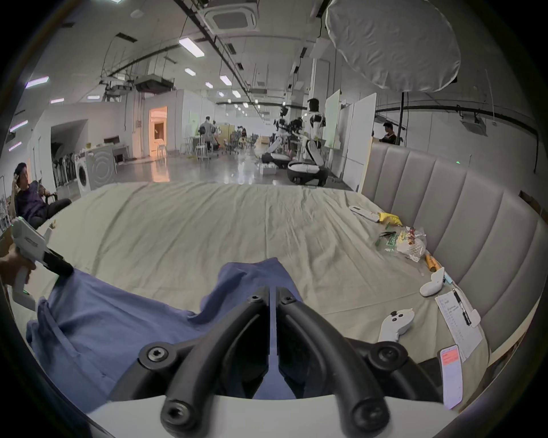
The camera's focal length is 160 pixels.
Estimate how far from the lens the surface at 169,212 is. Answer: 0.51 m, roughly.
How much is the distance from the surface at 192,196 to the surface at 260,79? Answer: Just about 7.63 m.
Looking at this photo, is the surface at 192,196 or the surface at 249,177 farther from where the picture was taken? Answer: The surface at 249,177 sits farther back.
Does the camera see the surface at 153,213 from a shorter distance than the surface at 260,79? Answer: yes
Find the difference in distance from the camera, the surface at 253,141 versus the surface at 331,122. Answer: The surface at 253,141 is farther by 2.72 m.
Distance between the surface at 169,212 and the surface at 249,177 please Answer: ~2.63 m
